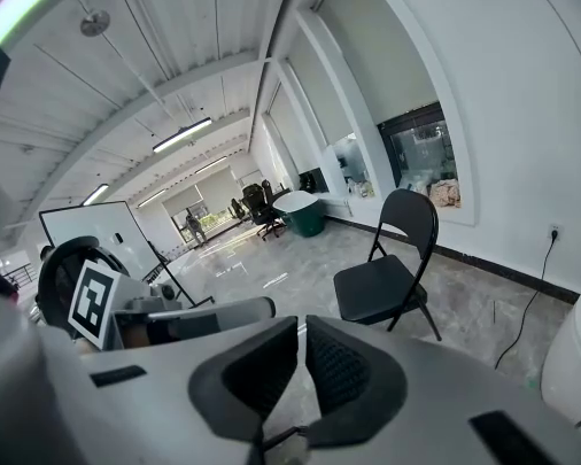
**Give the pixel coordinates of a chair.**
(385,281)

